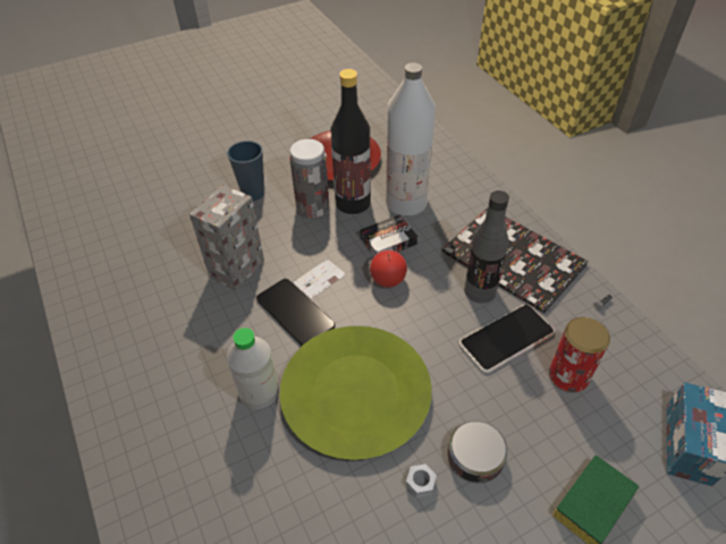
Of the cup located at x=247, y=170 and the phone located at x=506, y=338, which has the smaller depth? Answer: phone
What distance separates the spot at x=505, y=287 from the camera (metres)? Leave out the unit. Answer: 1.113
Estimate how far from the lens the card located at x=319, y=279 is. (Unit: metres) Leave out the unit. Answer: 1.142
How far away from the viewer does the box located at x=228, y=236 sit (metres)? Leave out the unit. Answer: 1.037
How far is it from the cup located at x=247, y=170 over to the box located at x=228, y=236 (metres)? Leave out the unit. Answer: 0.231
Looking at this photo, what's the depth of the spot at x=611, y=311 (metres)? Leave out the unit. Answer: 1.083
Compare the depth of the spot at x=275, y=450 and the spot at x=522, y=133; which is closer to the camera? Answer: spot at x=275, y=450
